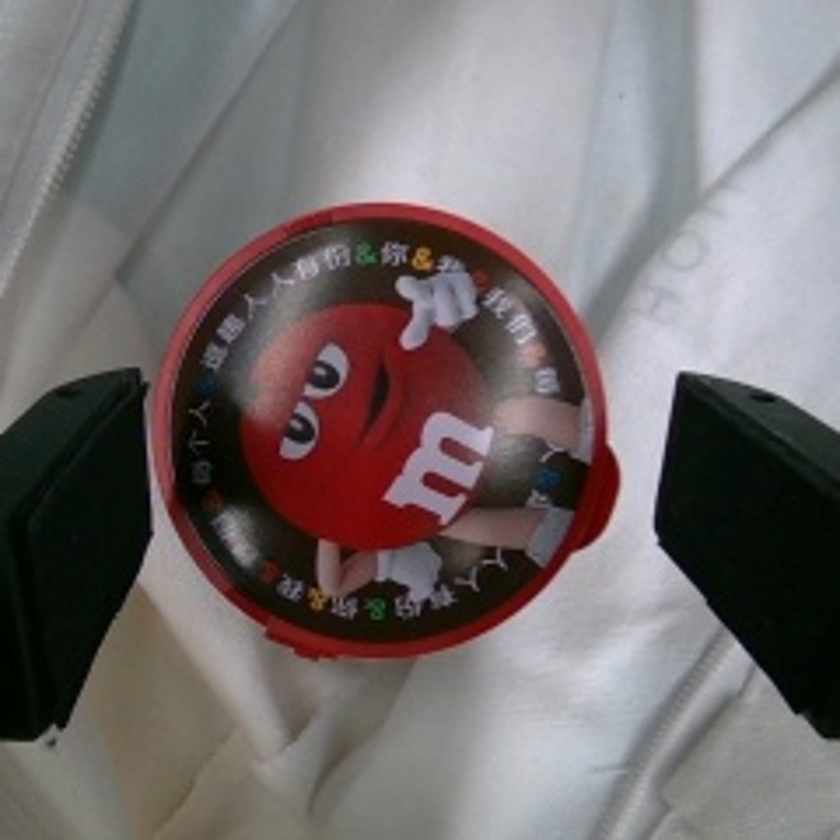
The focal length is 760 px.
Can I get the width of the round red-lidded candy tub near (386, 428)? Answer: 6.4 centimeters
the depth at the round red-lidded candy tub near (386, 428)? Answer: 10.5 centimeters
